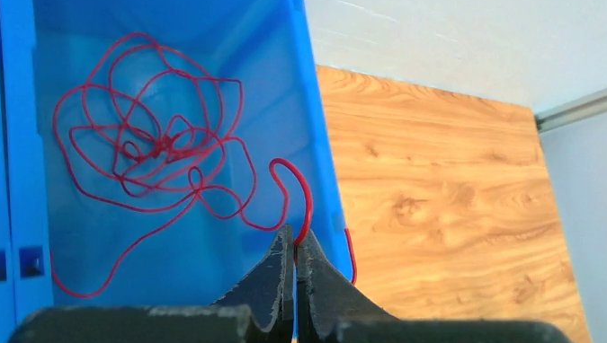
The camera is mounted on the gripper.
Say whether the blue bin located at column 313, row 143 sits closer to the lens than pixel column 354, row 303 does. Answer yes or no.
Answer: no
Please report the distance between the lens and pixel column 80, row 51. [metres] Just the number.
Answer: 0.265
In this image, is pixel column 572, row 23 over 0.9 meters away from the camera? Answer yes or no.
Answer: no
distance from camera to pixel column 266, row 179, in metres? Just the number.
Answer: 0.262
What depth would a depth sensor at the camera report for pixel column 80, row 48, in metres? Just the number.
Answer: 0.266
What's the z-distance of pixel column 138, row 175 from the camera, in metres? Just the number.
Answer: 0.266
